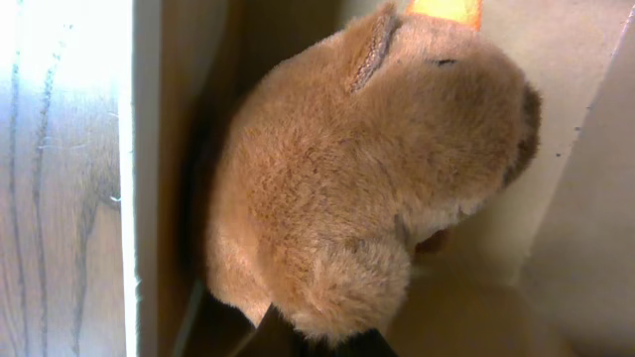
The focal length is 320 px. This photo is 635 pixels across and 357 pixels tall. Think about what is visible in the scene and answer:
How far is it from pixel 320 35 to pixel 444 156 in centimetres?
9.7

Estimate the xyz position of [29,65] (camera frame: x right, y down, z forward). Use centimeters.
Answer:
(-12.8, -5.0, 14.4)

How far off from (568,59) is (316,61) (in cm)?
14.6

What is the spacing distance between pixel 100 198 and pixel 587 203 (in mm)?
244

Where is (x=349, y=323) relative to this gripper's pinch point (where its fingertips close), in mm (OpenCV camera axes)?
(7, -5, -30)

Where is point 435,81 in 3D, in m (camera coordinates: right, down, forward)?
(0.027, -0.021, 0.072)

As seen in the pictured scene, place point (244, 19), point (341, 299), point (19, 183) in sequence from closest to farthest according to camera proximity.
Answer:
point (341, 299), point (244, 19), point (19, 183)

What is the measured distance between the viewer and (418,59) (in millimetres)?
73

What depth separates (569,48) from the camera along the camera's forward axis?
153 mm

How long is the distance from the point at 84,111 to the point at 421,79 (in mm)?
155

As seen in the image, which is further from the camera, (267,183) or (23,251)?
(23,251)

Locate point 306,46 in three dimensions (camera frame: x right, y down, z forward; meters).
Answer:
(-0.004, -0.059, 0.145)

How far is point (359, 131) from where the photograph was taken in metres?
0.073

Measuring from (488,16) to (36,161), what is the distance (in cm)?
22.8

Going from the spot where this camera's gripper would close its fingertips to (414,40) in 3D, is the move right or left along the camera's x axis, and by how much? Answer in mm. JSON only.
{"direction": "right", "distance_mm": 23}

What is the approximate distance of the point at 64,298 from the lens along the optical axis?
0.185 m

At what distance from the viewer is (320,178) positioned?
0.239 feet

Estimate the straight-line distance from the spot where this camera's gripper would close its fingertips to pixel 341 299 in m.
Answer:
0.031

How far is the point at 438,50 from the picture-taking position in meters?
0.074

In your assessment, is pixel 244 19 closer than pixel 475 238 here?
Yes

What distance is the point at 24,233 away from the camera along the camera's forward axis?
0.170 meters

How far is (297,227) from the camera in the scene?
0.073 meters

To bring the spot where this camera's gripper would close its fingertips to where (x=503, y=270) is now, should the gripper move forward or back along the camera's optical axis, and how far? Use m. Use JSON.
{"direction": "forward", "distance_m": 0.091}

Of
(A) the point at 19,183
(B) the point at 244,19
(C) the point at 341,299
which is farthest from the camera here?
(A) the point at 19,183

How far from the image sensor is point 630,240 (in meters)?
0.134

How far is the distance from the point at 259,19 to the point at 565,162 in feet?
0.562

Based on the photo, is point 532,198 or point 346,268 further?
point 532,198
